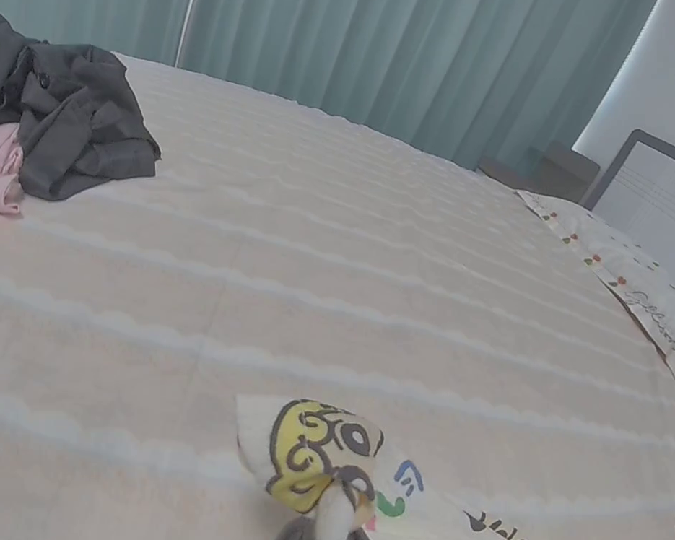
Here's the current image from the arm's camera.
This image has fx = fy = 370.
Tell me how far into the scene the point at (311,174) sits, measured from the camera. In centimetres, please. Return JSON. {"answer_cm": 55.7}
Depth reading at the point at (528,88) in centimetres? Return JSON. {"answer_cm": 145.2}
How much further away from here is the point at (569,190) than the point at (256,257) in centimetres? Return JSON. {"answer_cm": 110.2}
